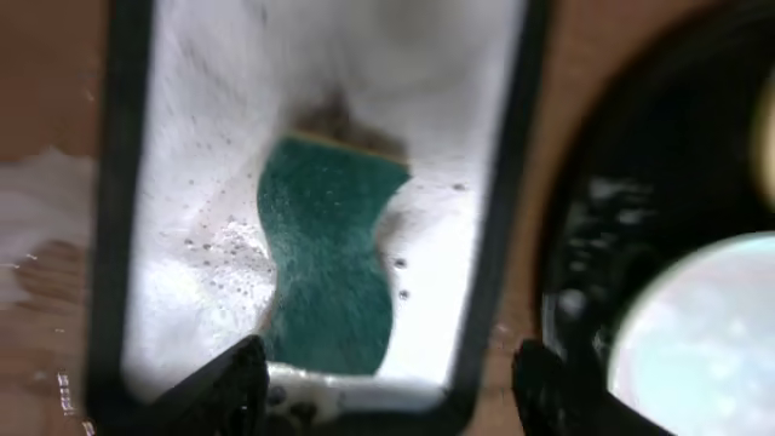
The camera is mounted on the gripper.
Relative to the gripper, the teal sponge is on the left.
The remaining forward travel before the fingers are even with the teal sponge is 3.8 inches.
